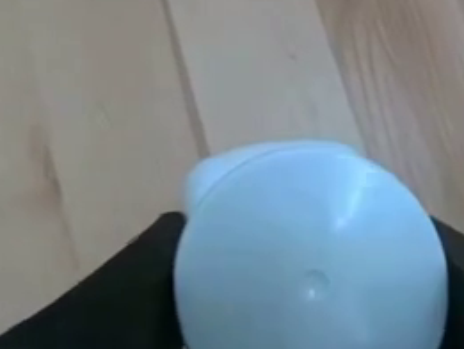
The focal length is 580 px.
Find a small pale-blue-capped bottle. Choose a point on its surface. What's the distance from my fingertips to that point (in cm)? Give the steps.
Where the fingertips would meet: pixel (286, 240), depth ≈ 10.9 cm
Small pale-blue-capped bottle: pixel (308, 278), depth ≈ 7.9 cm
Forward = object depth − fingertip depth = 7.9 − 10.9 = -3.0 cm
Right of the fingertips ≈ 0.0 cm
Down from the fingertips ≈ 0.0 cm
Distance = √(forward² + right² + down²) = √((-3.0)² + 0.0² + 0.0²) = 3.0 cm
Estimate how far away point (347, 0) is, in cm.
17.7
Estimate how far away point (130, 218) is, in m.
0.16
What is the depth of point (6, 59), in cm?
17.0
